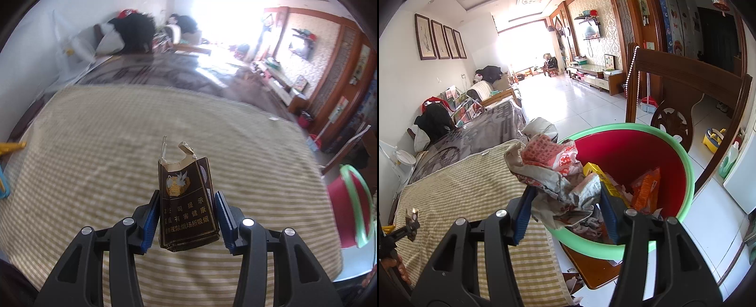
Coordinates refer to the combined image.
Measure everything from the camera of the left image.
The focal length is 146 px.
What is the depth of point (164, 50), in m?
1.313
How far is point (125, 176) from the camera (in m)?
0.185
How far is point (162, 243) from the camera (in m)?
0.093
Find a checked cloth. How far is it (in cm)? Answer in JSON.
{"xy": [94, 154], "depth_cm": 19.7}
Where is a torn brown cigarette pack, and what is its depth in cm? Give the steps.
Position in the image: (185, 202)
Endpoints: (159, 194), (213, 192)
Size in pixels = sqrt((213 - 159)^2 + (194 - 192)^2) = 54 px
True size ≈ 4.2 cm
Depth = focal length * true size / size in pixels = 146 * 4.2 / 54 = 11.4 cm
